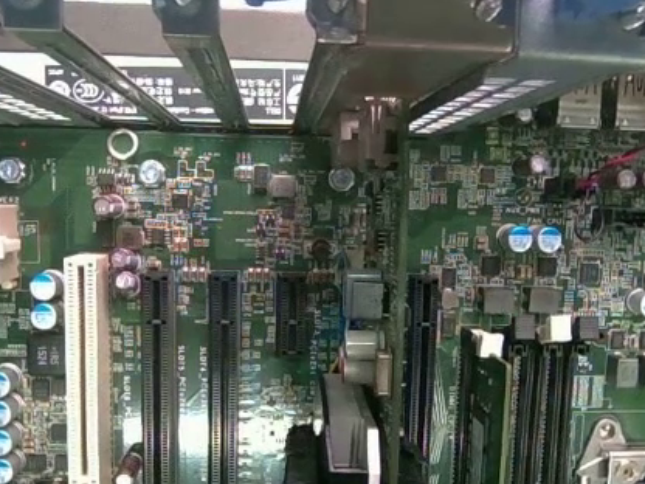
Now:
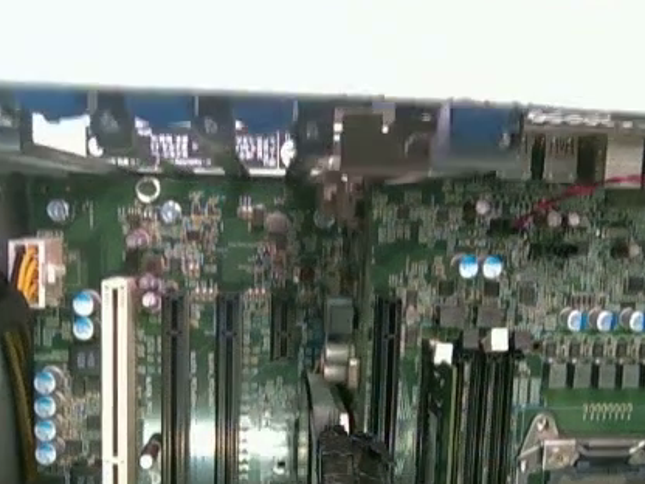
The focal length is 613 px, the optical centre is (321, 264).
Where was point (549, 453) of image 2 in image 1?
[616, 466]
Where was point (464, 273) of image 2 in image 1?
[514, 247]
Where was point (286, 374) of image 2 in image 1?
[295, 372]
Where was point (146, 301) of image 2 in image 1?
[121, 283]
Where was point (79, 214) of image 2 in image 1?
[39, 176]
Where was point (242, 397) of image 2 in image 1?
[242, 401]
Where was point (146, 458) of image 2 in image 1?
[124, 476]
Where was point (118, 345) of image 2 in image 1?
[86, 336]
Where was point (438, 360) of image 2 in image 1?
[484, 354]
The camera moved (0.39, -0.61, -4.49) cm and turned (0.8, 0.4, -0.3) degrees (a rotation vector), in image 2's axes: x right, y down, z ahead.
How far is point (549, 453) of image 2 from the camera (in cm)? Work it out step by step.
Match in image 1: (616, 466)
Lens distortion: small
Corrected for the turn = (616, 466) rotated by (-0.8, -0.4, 0.3) degrees = (611, 476)
Disparity in x = 611 - 549 = 62 px
Pixels from centre = 611 - 321 = 290 px
Depth = (focal length * move right - pixels from centre * move ahead) / disparity = (613 * 0.39 - 290 * (-4.49)) / 62 = (239.07 - (-1302.1)) / 62 = 1541.17 / 62 = 24.9 cm
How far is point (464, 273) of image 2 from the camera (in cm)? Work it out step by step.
Match in image 1: (514, 247)
Lens distortion: small
Corrected for the turn = (514, 247) rotated by (-0.8, -0.4, 0.3) degrees = (509, 257)
Disparity in x = 509 - 464 = 45 px
Pixels from centre = 509 - 321 = 188 px
Depth = (focal length * move right - pixels from centre * move ahead) / disparity = (613 * 0.39 - 188 * (-4.49)) / 45 = (239.07 - (-844.12)) / 45 = 1083.19 / 45 = 24.1 cm
